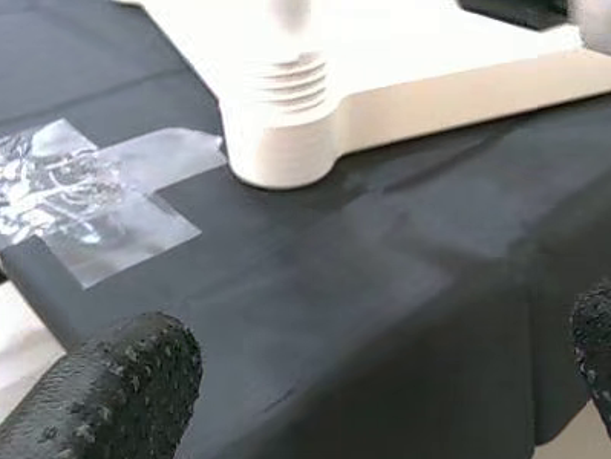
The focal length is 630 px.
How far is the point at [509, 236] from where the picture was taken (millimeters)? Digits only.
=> 249
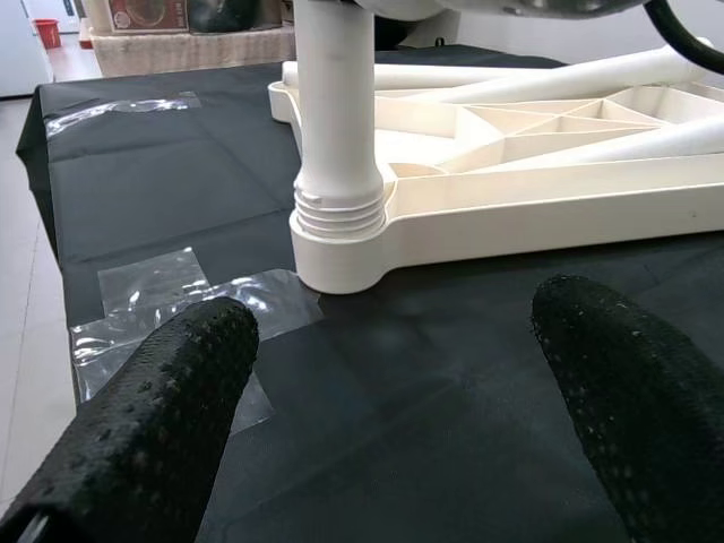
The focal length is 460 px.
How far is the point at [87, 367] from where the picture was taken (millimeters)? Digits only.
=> 200
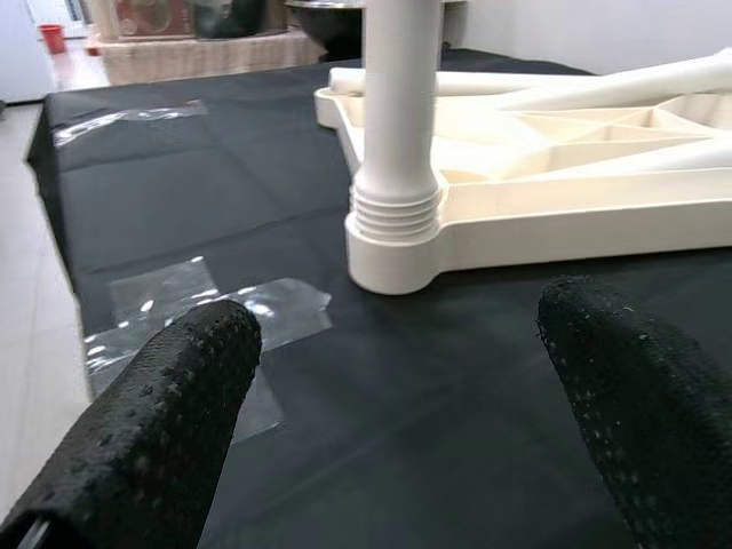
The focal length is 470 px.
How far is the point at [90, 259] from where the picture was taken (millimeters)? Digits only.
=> 292
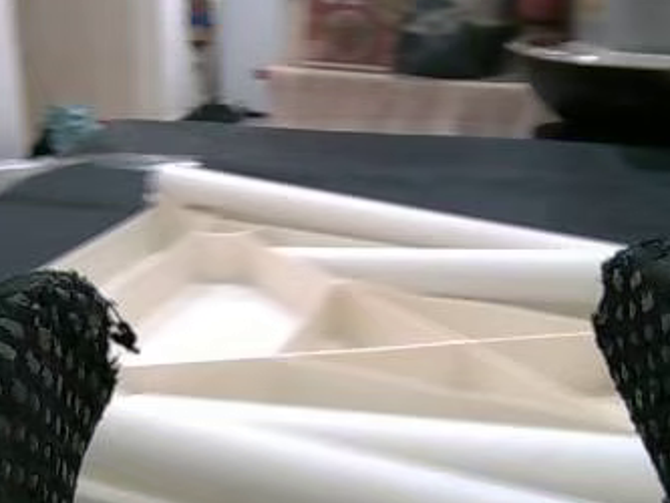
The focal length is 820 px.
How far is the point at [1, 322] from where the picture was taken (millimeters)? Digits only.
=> 78
